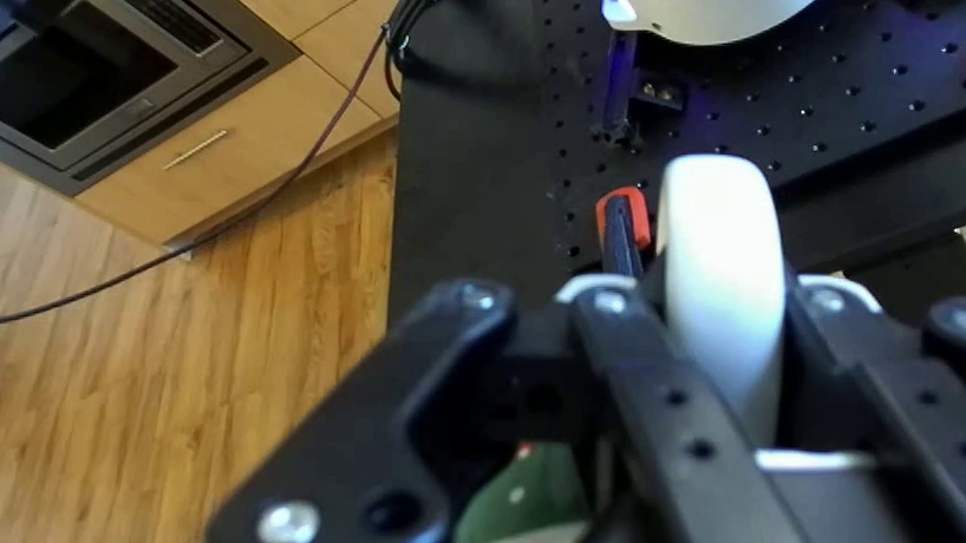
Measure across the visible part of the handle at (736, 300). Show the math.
Actual size ≈ 1.8 cm
Opposite edges: (665, 300), (785, 300)
Apparent size = 785 - 665 = 120 px
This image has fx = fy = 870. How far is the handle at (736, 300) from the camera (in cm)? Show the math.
Distance from the camera = focal length * actual size / apparent size = 870 * 1.8 / 120 = 13.1 cm
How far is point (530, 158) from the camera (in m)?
0.583
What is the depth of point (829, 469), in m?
0.095
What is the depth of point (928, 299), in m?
0.629
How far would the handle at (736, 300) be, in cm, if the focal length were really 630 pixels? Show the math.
Distance from the camera = focal length * actual size / apparent size = 630 * 1.8 / 120 = 9.4 cm
